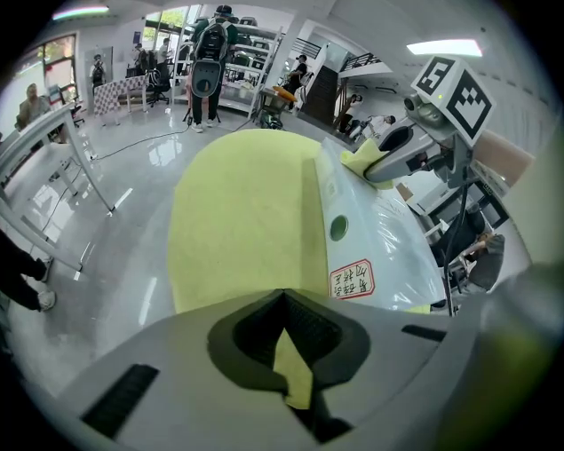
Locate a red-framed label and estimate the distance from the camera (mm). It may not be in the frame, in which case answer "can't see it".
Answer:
[353, 279], 100 mm
